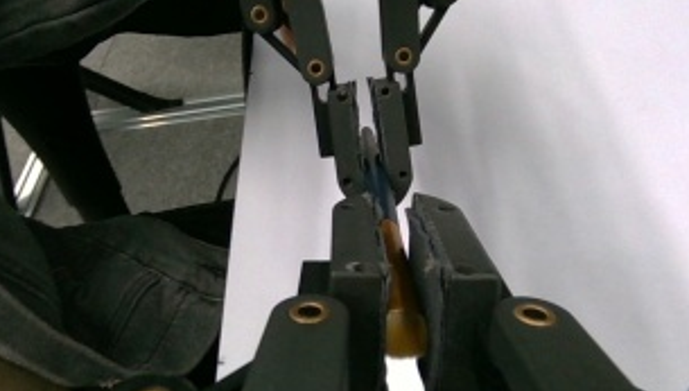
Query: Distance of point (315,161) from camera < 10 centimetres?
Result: nope
